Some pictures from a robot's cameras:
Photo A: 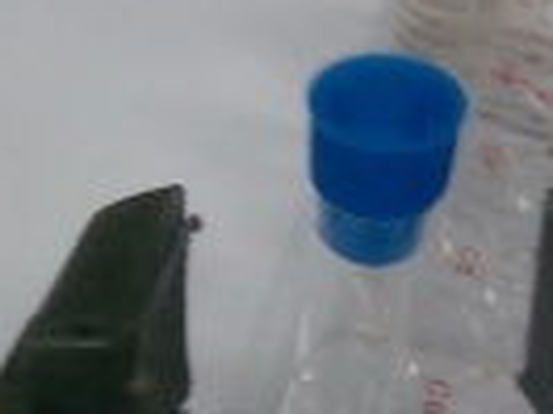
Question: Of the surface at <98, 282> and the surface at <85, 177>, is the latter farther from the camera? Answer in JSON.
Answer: {"estimate": true}

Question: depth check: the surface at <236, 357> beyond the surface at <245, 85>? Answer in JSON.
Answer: {"estimate": false}

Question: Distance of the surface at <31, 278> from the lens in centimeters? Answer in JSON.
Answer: {"estimate_cm": 21.8}

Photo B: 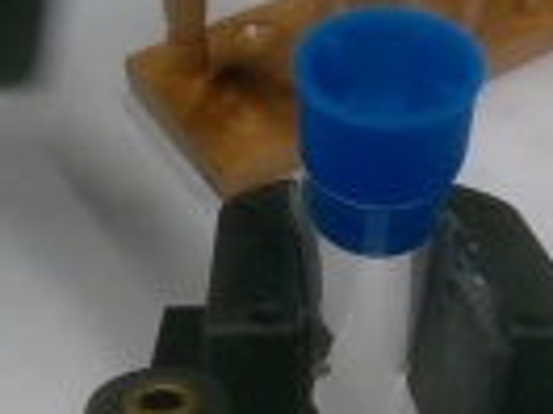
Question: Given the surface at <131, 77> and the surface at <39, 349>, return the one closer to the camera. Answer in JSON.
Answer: {"estimate": "surface at <39, 349>"}

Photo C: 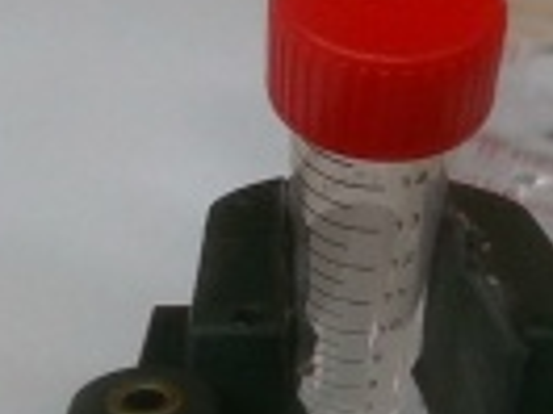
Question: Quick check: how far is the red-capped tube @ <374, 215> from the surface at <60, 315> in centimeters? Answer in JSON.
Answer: {"estimate_cm": 15.3}

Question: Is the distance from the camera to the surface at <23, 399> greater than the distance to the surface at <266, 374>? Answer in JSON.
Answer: {"estimate": true}

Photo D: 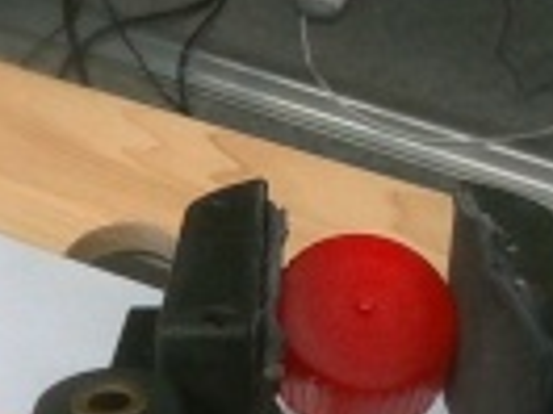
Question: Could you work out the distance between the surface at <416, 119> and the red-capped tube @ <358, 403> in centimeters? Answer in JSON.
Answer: {"estimate_cm": 120.4}

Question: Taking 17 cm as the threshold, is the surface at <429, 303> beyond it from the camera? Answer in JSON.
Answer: {"estimate": false}

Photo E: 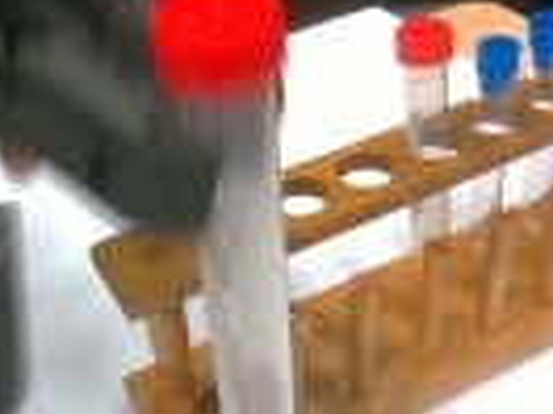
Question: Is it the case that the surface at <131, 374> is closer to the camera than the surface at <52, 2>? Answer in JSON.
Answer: {"estimate": false}

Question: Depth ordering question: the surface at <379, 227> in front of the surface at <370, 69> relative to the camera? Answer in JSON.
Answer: {"estimate": true}

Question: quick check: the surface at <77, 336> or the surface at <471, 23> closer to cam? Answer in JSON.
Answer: {"estimate": "surface at <77, 336>"}

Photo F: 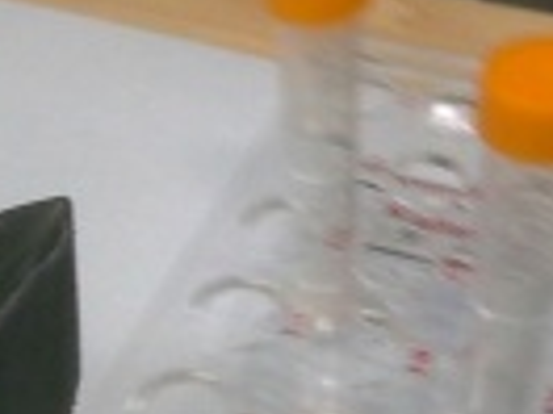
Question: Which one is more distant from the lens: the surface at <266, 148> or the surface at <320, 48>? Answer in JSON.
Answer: {"estimate": "surface at <266, 148>"}

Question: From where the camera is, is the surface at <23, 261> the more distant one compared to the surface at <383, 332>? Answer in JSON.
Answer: {"estimate": false}

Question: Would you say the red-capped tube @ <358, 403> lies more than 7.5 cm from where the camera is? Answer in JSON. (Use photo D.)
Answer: {"estimate": true}

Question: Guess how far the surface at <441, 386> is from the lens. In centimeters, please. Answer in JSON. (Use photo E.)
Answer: {"estimate_cm": 34.7}

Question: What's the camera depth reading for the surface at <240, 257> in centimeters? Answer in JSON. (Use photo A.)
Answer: {"estimate_cm": 22.5}

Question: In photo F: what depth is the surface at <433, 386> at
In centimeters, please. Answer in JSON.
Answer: {"estimate_cm": 22.4}

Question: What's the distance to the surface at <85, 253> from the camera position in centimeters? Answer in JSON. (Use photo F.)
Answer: {"estimate_cm": 28.4}

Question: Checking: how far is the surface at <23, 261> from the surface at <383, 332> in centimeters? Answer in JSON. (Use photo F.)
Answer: {"estimate_cm": 16.9}

